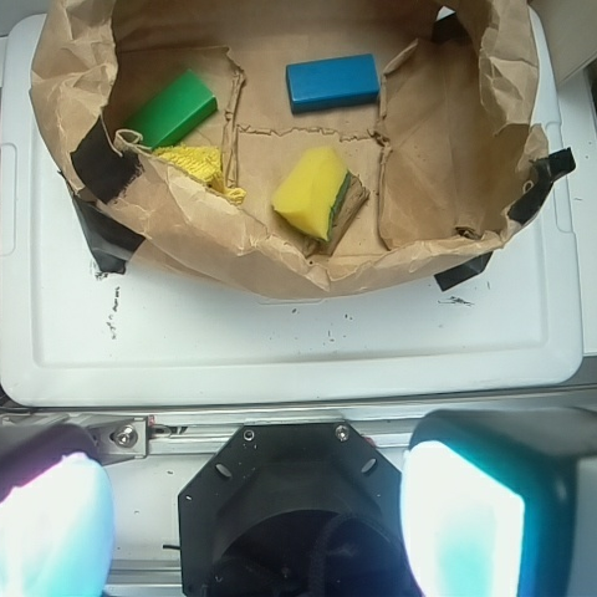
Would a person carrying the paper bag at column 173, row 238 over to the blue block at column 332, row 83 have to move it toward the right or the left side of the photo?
right
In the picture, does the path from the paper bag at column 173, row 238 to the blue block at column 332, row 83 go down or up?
up
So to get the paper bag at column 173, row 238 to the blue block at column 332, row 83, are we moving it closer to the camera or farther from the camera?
farther
